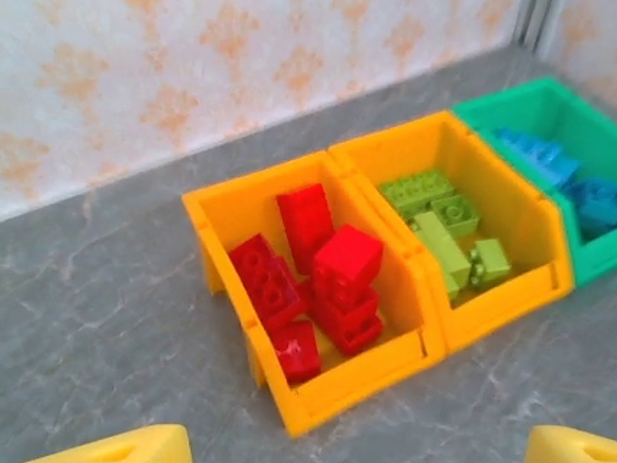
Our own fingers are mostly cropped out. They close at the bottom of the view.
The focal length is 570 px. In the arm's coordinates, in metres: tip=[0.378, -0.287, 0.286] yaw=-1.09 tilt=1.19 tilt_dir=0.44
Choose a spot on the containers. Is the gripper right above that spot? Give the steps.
Containers: pixel (364, 384)
Going straight down, the gripper lands: below the picture
Offset right in the picture: about 0.024 m
Offset up in the picture: about 0.141 m
Picture right, in the arm's axes = (cos(yaw), sin(yaw)) = (cos(-1.09), sin(-1.09)) = (0.462, -0.887)
Picture up, in the arm's axes = (-sin(yaw), cos(yaw)) = (0.887, 0.462)
Move = offset right * picture right + offset up * picture up = 0.024 * (0.462, -0.887) + 0.141 * (0.887, 0.462) = (0.136, 0.044) m
Goal = tip + move = (0.378, -0.287) + (0.136, 0.044) = (0.514, -0.243) m
Length of the move = sqrt(0.136^2 + 0.044^2) = 0.143 m
Lined up (within 0.02 m)? 0.143 >= 0.02, so no
